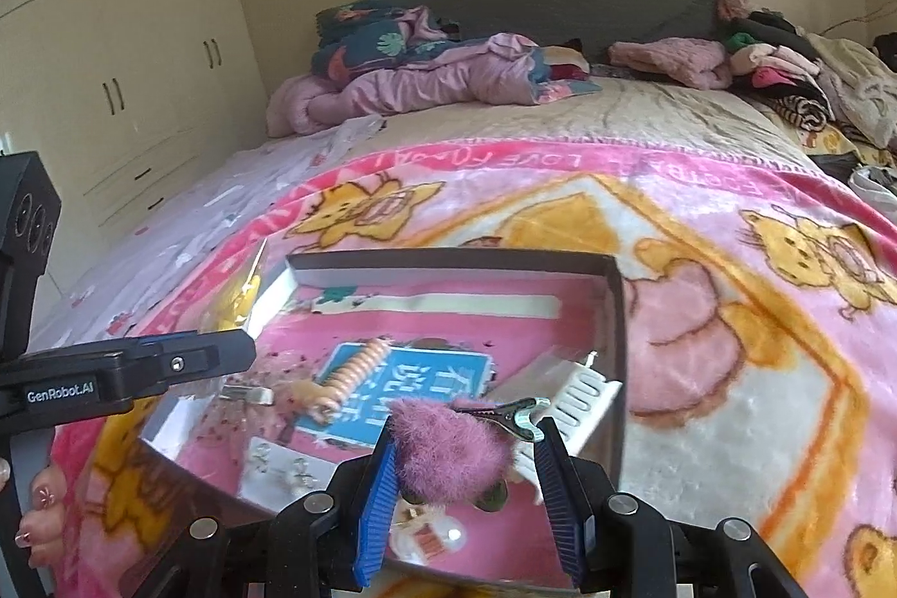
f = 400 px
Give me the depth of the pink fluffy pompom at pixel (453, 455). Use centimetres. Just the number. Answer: 10.1
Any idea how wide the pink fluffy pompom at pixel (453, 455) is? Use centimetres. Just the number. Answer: 3.2
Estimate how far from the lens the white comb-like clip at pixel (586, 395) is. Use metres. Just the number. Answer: 0.183
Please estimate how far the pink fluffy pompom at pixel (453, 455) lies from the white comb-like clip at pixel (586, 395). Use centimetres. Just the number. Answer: 10.2
